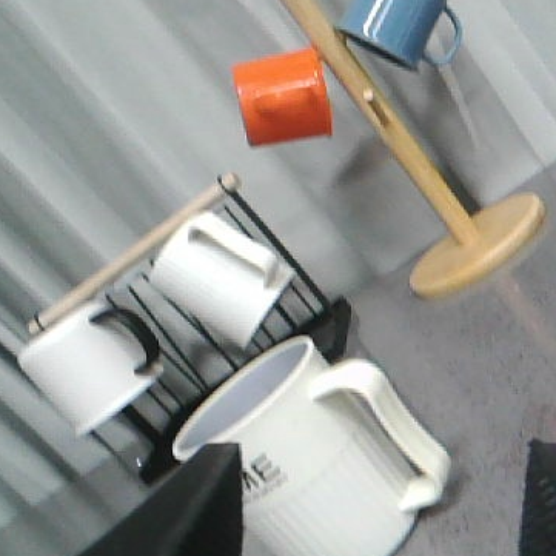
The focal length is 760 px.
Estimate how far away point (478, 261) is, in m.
0.600
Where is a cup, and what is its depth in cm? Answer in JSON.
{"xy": [334, 479], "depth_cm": 33.8}
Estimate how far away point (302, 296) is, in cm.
78.6
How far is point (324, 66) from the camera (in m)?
0.632
